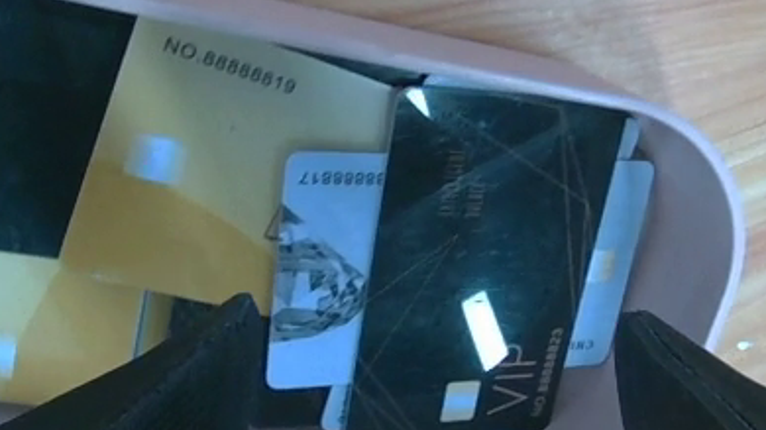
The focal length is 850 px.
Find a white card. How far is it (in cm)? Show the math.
Pixel: (330, 181)
Edge pixels: (277, 265), (367, 274)
Size in pixels = √((367 − 277)² + (274 − 265)²) = 90 px
Real size ≈ 1.9 cm
Depth = focal length × real size / size in pixels = 850 × 1.9 / 90 = 17.9 cm
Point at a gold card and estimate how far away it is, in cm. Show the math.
Pixel: (226, 103)
Edge pixels: (190, 298), (273, 46)
Size in pixels = √((273 − 190)² + (298 − 46)²) = 265 px
Real size ≈ 5.4 cm
Depth = focal length × real size / size in pixels = 850 × 5.4 / 265 = 17.3 cm
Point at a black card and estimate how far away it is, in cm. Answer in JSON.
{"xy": [503, 158], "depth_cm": 17.9}
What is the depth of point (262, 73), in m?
0.160
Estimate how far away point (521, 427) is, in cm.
20.6
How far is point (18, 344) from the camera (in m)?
0.173
